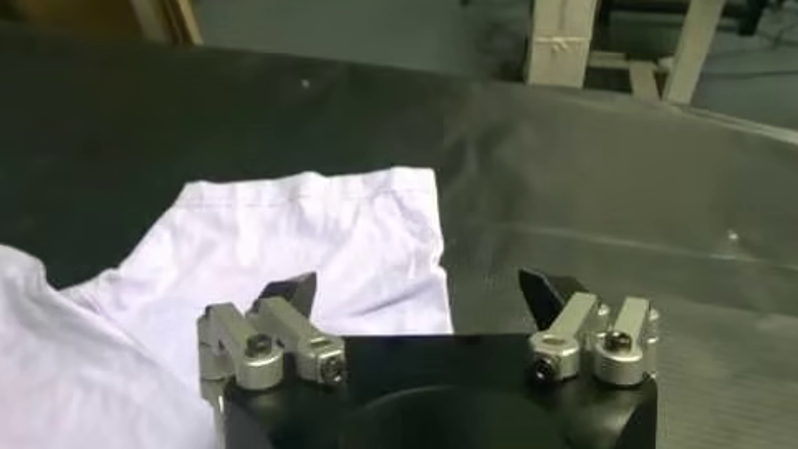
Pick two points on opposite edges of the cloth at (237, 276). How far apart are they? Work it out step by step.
Actual span ≈ 17.9 cm
Opposite edges: (91, 309), (440, 231)
Span in the image = √((440 − 91)² + (309 − 231)²) = 358 px
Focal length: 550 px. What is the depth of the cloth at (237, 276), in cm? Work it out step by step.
Depth = focal length × actual span / span in the image = 550 × 17.9 / 358 = 27.5 cm
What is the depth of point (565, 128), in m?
0.350
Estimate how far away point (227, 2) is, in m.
2.481
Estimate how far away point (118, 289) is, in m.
0.274
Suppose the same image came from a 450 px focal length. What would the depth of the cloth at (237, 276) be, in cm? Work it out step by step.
Depth = focal length × actual span / span in the image = 450 × 17.9 / 358 = 22.5 cm
